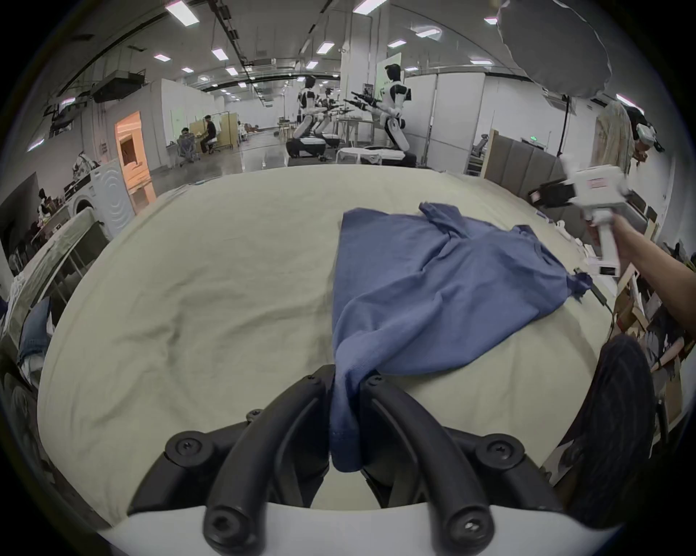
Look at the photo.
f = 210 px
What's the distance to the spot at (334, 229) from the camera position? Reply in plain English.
15.8 inches.
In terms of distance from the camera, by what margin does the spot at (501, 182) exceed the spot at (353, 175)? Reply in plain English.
The gap is 10.5 inches.
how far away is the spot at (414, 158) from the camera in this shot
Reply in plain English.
Its depth is about 92.9 inches.
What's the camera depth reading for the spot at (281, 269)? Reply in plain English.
It's 11.9 inches away.
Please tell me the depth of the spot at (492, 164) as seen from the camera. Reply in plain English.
The depth is 40.7 inches.
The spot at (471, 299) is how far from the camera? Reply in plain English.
The depth is 8.9 inches.
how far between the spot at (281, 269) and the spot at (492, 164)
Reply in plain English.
About 59.7 inches.
